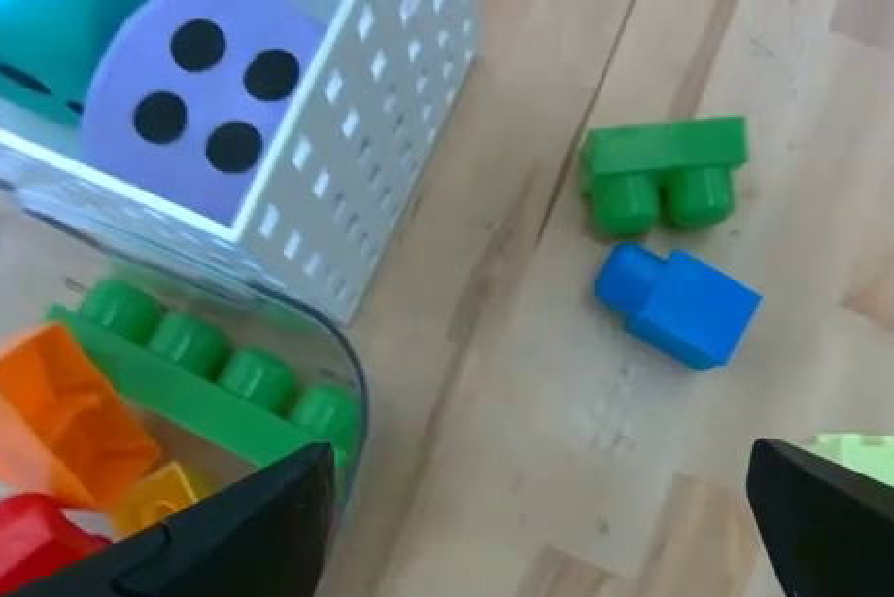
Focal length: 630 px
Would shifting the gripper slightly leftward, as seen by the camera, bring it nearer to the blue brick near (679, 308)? no
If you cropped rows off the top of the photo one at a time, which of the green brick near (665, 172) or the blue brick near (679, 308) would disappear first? the green brick
